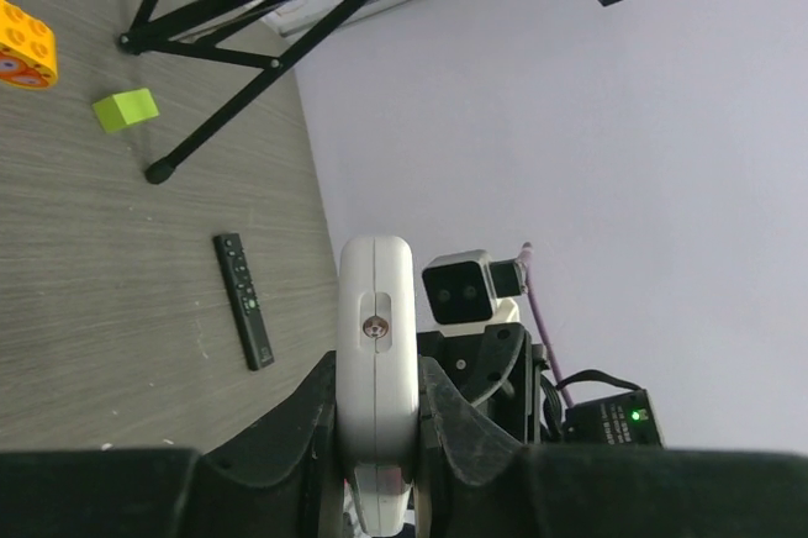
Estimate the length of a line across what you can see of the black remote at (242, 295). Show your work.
True size: about 14.9 cm
Edges: (225, 234), (262, 366)
Size in pixels = sqrt((262 - 225)^2 + (366 - 234)^2) = 137 px
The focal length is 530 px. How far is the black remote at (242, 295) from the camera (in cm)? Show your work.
Distance from the camera = focal length * true size / size in pixels = 530 * 14.9 / 137 = 57.6 cm
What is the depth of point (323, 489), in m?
0.10
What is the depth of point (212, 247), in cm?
56.4
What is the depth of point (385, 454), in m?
0.11
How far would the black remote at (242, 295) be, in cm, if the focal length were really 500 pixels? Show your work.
Distance from the camera = focal length * true size / size in pixels = 500 * 14.9 / 137 = 54.4 cm
